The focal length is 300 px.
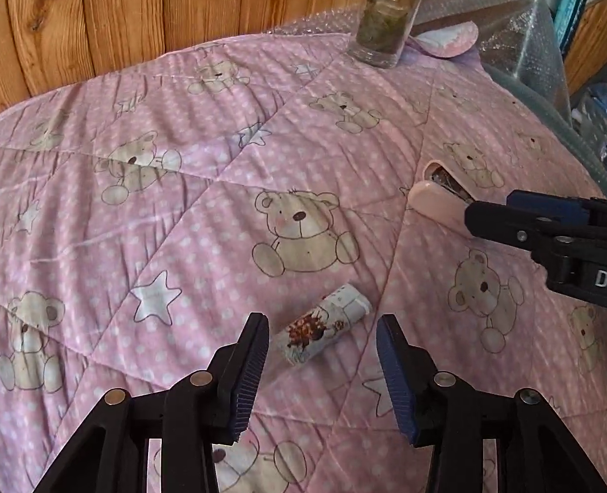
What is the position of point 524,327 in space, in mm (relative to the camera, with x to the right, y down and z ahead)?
(145, 54, 153)

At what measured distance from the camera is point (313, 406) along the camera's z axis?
0.394 ft

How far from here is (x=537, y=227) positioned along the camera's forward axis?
0.10 meters

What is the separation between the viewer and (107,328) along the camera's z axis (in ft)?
0.40

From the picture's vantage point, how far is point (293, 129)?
212 mm

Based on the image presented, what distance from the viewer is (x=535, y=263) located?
18.4 cm

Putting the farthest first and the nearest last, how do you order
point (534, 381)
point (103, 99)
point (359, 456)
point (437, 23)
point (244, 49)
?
1. point (437, 23)
2. point (244, 49)
3. point (103, 99)
4. point (534, 381)
5. point (359, 456)

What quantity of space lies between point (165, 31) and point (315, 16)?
19.5 cm

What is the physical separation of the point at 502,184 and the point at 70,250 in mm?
334

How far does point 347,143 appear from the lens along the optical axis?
0.700ft

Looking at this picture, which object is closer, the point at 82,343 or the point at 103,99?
the point at 82,343

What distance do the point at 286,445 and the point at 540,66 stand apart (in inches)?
31.35

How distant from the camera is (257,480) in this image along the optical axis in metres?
0.10

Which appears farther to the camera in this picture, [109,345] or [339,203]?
[339,203]

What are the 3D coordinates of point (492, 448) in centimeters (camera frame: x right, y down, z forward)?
(10.2, 11.2, 11.2)

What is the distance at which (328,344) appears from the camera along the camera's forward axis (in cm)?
13.5

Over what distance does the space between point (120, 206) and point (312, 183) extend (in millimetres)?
122

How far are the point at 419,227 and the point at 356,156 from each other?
0.07 m

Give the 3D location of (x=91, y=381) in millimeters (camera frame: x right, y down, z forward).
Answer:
(-102, 64, 106)

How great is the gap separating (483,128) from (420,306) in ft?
0.81

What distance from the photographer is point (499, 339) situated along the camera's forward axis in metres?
0.15

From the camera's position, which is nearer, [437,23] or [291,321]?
[291,321]

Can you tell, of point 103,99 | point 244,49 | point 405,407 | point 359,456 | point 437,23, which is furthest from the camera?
point 437,23
